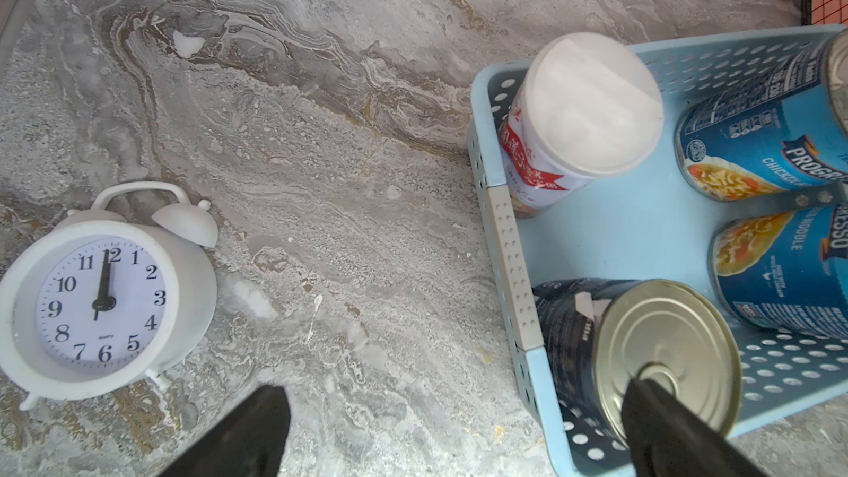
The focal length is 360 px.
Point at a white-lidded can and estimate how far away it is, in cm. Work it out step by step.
Pixel: (583, 121)
Opposite edges: (540, 52), (600, 178)
Span in pixels = √((600 − 540)² + (178 − 52)²) = 140 px
Actual span ≈ 5.9 cm
Depth = focal length × actual span ÷ span in pixels = 360 × 5.9 ÷ 140 = 15.2 cm
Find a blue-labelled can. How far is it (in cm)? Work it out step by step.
Pixel: (838, 116)
Opposite edges: (791, 55), (819, 184)
Span in pixels = √((819 − 791)² + (184 − 55)²) = 132 px
Actual span ≈ 7.9 cm
Depth = focal length × actual span ÷ span in pixels = 360 × 7.9 ÷ 132 = 21.5 cm
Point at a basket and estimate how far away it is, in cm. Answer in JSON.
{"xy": [632, 227], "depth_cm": 28.4}
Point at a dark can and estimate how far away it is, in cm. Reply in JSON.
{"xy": [622, 329], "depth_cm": 15.8}
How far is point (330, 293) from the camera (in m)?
0.24
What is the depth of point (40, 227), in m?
0.22
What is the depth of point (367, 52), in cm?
27.6
